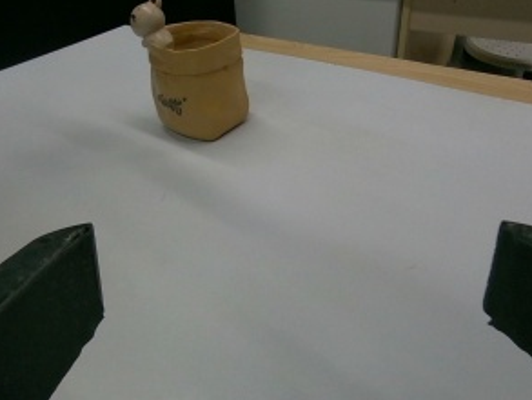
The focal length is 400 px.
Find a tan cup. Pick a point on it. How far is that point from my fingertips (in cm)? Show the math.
Where the fingertips would meet: at (288, 233), depth: about 11.2 cm
Tan cup: at (198, 79), depth: about 30.0 cm
Ahead = object depth - fingertip depth = 30.0 - 11.2 = 18.8 cm
Right of the fingertips: about -5.3 cm
Down from the fingertips: about -10.6 cm
Total distance = sqrt(ahead^2 + right^2 + down^2) = sqrt(18.8^2 + (-5.3)^2 + (-10.6)^2) = 22.2 cm
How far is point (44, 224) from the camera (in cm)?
27.2
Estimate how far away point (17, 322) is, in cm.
6.2
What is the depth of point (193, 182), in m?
0.292
